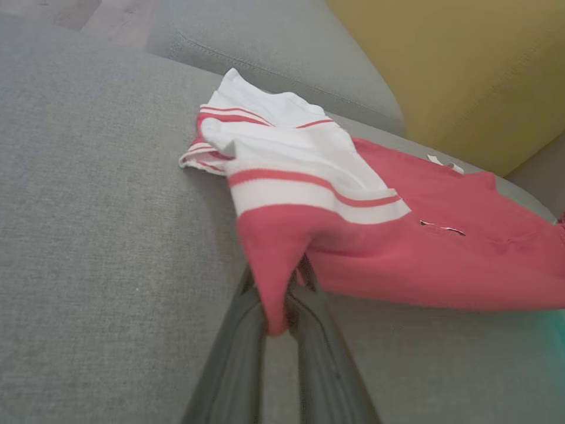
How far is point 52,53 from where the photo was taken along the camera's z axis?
250 millimetres

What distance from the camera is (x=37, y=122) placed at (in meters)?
0.190

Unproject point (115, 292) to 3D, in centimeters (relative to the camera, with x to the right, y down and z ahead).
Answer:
(-8.6, 4.1, 14.3)

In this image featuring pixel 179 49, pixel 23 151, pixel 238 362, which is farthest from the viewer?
pixel 179 49

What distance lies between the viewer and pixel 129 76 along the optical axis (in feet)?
0.885

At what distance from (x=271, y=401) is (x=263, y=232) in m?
0.109

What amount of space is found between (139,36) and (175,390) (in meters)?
1.326

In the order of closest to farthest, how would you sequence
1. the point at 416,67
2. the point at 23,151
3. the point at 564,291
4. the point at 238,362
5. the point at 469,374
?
the point at 238,362, the point at 23,151, the point at 469,374, the point at 564,291, the point at 416,67

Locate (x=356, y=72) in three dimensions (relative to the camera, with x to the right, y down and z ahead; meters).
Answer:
(0.162, -0.308, 0.645)

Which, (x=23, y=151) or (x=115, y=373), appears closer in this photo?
(x=115, y=373)

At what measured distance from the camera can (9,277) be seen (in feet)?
0.420

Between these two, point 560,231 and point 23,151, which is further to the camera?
point 560,231

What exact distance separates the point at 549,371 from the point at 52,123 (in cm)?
46.1

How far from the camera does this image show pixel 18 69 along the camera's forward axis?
0.219m

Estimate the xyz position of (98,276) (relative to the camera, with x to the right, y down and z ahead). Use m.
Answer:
(-0.095, 0.033, 0.144)

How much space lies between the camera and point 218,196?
20.8 centimetres

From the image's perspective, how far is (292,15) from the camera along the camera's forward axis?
2.231 feet

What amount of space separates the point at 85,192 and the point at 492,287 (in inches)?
11.25

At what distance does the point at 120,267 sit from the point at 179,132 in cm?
12.9

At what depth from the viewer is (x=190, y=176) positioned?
0.210 meters

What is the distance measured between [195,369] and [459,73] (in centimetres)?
75.2

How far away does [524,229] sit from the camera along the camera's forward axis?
0.327m
